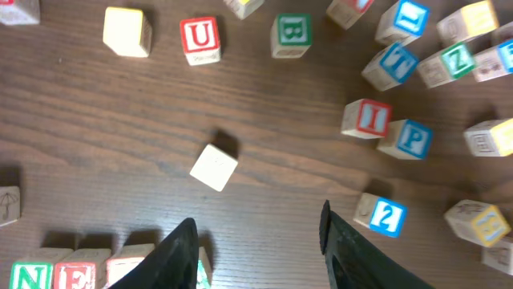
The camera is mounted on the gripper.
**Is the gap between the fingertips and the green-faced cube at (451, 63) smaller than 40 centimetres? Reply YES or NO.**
YES

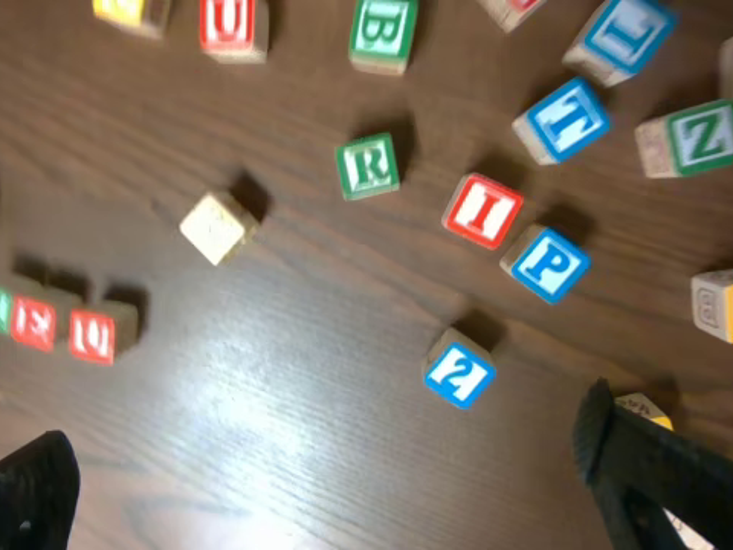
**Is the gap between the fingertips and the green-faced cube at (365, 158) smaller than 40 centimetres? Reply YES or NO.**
YES

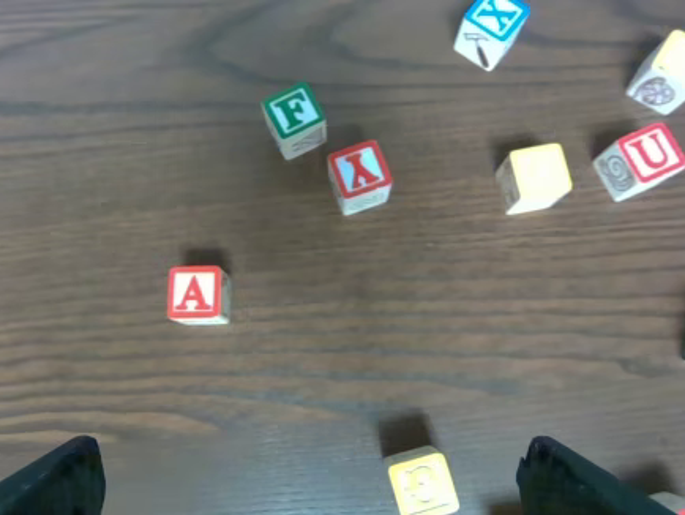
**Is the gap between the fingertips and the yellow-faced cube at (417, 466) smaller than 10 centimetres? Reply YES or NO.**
NO

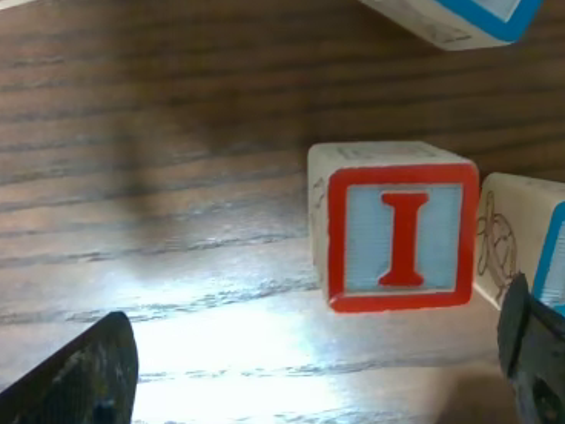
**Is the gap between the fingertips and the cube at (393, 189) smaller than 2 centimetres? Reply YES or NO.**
NO

